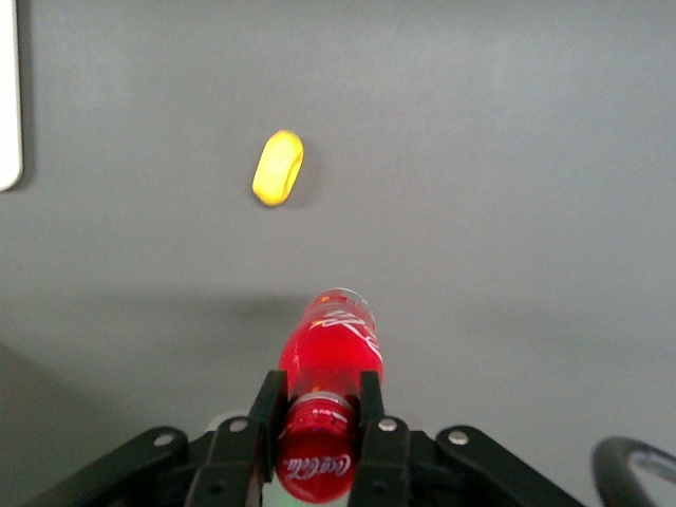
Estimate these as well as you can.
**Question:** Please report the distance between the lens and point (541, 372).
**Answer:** 54.5 cm.

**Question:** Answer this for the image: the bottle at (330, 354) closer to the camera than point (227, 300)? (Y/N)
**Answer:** Y.

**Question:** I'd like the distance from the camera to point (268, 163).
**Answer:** 43.6 cm.

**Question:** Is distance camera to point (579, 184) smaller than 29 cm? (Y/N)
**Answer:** N.

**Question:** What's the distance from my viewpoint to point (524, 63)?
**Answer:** 46.7 cm.

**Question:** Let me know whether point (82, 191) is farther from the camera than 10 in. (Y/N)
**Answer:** Y.

